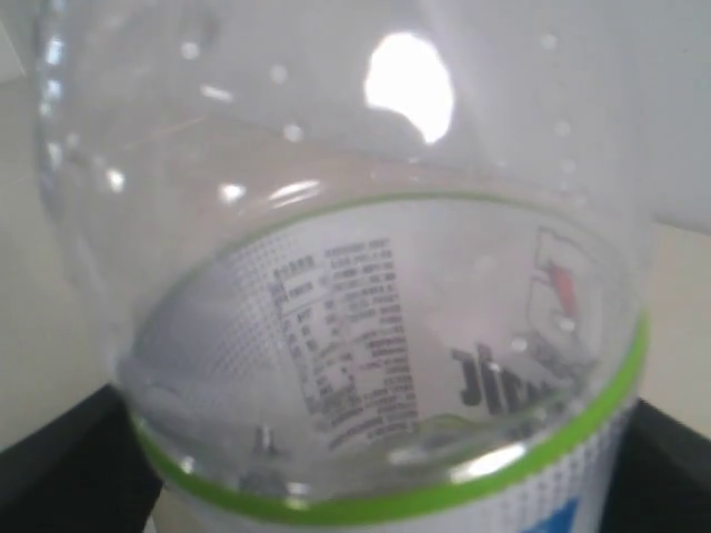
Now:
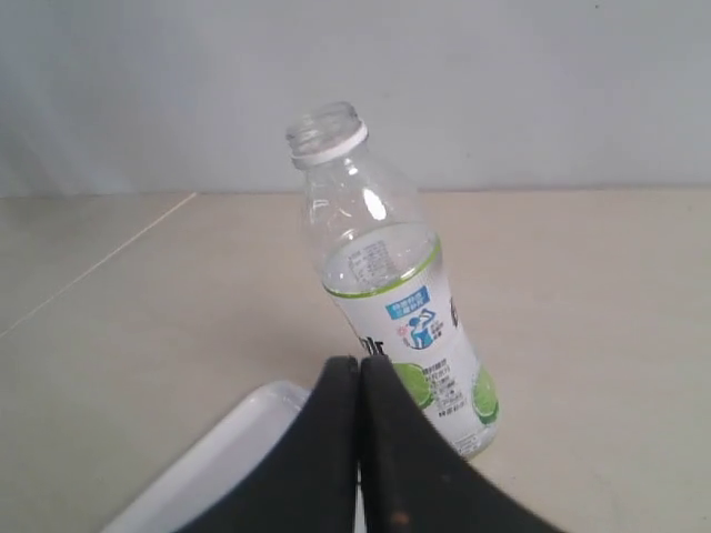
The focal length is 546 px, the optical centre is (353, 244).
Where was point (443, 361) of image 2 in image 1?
out of view
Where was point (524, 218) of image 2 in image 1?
[665, 277]
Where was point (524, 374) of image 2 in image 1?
out of view
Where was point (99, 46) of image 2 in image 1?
out of view
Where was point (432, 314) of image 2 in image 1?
out of view
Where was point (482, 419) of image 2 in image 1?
out of view
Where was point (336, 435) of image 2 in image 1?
on the gripper
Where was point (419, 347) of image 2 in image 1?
out of view
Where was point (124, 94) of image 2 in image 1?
out of view
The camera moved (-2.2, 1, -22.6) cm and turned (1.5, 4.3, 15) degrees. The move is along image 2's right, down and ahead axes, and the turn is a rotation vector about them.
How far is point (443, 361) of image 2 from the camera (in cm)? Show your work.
In image 1: out of view, so can't triangulate
Estimated depth ~ 30.5 cm
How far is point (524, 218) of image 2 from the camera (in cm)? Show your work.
In image 1: (665, 277)
Lens distortion: small
Without the rotation = (665, 277) rotated by (-1.5, -4.3, -15) degrees = (613, 216)
Shift in x = 613 - 524 = 89 px
Pixels from centre = 613 - 353 = 260 px
Depth = (focal length * move right - pixels from centre * move ahead) / shift = (546 * (-2.2) - 260 * (-22.6)) / 89 = (-1201.2 - (-5876)) / 89 = 4674.8 / 89 = 52.5 cm
